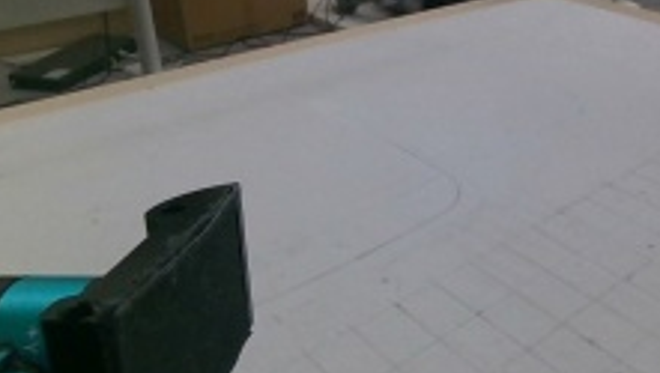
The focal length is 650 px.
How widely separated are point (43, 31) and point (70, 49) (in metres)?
0.123

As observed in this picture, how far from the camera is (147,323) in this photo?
7.5 cm

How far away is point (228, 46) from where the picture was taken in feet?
8.173

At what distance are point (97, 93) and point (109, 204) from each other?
0.143m

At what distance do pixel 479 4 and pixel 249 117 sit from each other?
0.312 metres

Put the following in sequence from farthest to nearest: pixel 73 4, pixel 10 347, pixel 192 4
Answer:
pixel 192 4
pixel 73 4
pixel 10 347

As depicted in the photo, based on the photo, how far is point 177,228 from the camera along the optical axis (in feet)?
0.293

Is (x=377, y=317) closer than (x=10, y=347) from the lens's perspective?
No

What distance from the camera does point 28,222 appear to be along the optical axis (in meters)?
0.309

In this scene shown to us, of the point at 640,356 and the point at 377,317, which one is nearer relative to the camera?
the point at 640,356

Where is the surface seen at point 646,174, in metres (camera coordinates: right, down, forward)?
(0.163, -0.006, 0.313)

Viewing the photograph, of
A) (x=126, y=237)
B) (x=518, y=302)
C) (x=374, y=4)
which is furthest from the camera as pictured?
(x=374, y=4)

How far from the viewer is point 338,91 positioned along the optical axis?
1.390 feet

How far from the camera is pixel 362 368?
21.6 centimetres

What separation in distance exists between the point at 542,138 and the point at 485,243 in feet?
0.361

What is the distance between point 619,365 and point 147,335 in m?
0.182

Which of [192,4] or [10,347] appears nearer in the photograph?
[10,347]

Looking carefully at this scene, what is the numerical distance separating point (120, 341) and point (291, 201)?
0.790 ft

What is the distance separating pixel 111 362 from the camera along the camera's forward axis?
6.9 centimetres

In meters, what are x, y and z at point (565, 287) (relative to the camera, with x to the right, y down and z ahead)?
(0.092, 0.040, 0.243)

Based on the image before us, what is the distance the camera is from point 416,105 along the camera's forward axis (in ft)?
1.305

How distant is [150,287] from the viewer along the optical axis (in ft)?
0.248

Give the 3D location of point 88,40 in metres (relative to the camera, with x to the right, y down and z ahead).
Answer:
(-0.814, -0.502, 2.379)
